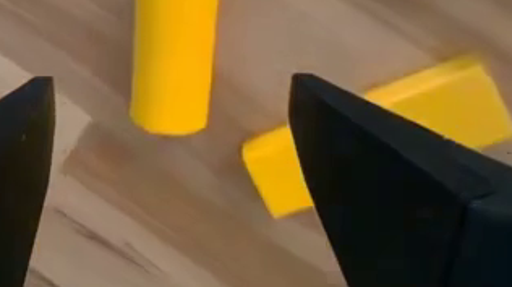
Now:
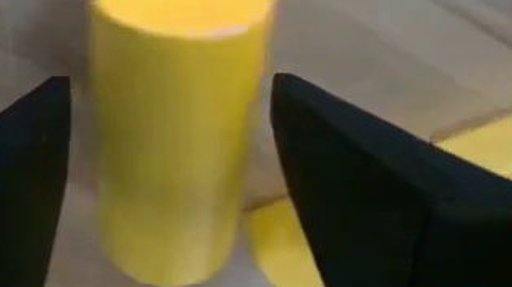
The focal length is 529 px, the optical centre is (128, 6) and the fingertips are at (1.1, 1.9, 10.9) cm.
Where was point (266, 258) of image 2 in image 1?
[248, 157]
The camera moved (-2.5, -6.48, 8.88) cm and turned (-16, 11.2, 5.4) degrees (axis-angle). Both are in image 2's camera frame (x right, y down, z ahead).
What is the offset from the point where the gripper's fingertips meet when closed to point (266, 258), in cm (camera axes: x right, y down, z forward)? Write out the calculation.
Match in image 1: (248, 157)
Lens distortion: small
Corrected for the turn = (248, 157) rotated by (16, -11.2, -5.4) degrees = (146, -3)
Parallax in y = -3 - 258 = -261 px
Pixels from centre = -3 - 6 = -9 px
Depth = (focal length * move down - pixels from centre * move ahead) / parallax = (529 * (-6.48) - (-9) * 8.88) / (-261) = (-3427.92 - (-79.92)) / (-261) = -3348 / (-261) = 12.8 cm
Right of the camera = (x - centre x) * depth / focal length = (266 - 128) * 12.8 / 529 = 3.3 cm
Down from the camera = (y - centre y) * depth / focal length = (258 - 6) * 12.8 / 529 = 6.1 cm
Offset = (right, down, depth) - fingertips = (3.3, 6.1, 12.8) - (1.1, 1.9, 10.9) = (2.2, 4.2, 1.9) cm
Would the fingertips close on that exact spot? no
